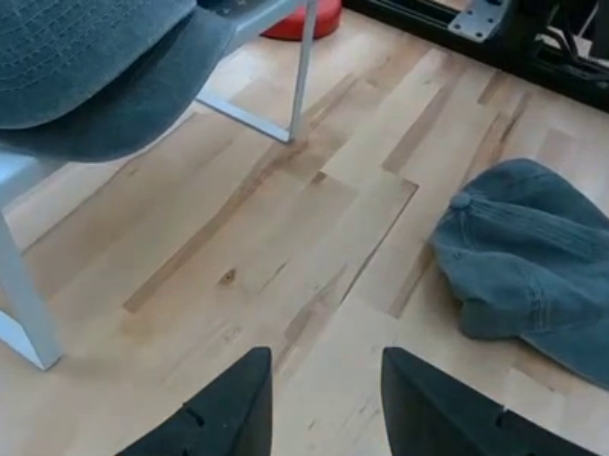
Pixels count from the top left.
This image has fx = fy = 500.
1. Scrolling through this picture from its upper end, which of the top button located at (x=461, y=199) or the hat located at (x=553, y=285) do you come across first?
the top button
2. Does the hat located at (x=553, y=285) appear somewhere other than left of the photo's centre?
yes
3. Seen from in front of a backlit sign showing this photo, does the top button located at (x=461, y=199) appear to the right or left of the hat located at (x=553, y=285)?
left
